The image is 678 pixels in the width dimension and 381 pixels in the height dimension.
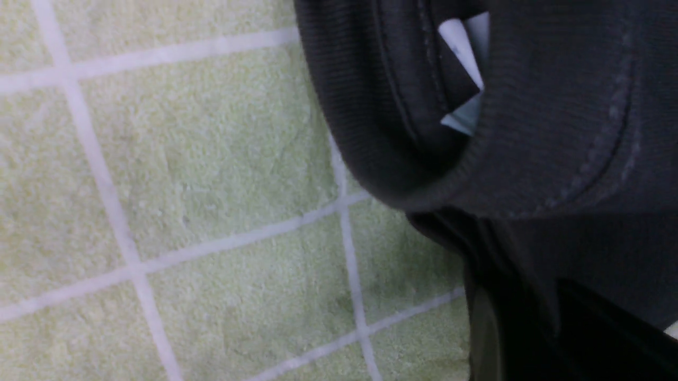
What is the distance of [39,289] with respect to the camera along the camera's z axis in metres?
0.094

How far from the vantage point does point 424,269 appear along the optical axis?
0.135 metres

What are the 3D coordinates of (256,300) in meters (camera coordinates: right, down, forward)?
(-0.020, 0.025, 0.115)

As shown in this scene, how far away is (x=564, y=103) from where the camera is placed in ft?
0.213

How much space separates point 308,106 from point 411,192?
0.036 m

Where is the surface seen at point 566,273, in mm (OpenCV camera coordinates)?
(54, 18, 115)

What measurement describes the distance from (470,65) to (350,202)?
0.043 meters

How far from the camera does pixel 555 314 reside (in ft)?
0.335

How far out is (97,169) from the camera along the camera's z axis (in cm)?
9.1

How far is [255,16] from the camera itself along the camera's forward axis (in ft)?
0.308

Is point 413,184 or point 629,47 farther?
point 413,184

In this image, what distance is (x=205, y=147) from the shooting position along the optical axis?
9.8cm

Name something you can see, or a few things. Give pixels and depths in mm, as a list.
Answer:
- white tag [463, 48]: 91 mm

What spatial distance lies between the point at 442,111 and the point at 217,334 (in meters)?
0.072

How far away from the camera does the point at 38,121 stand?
0.085m

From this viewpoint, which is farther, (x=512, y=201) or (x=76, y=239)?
(x=76, y=239)

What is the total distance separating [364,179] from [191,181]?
0.120 ft
